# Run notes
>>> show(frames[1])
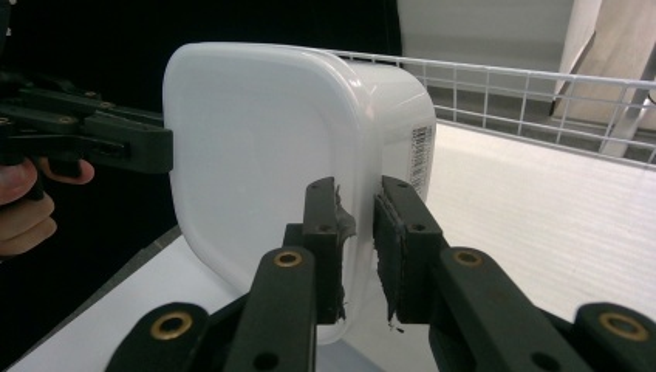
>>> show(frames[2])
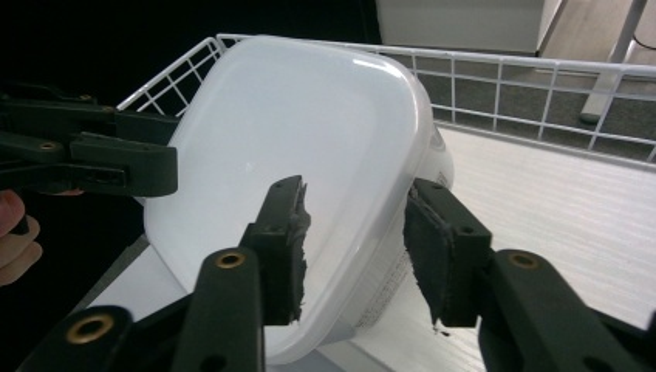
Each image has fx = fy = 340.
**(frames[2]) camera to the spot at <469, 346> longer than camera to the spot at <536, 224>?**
no

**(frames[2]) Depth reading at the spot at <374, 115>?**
147 mm

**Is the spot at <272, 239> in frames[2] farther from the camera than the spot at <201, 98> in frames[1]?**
no

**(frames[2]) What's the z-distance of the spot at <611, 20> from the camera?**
1558 mm

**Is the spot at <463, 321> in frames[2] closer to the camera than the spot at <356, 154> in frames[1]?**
yes

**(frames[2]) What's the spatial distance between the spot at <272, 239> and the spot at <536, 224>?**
150 mm

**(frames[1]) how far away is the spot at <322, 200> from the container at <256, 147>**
79 mm

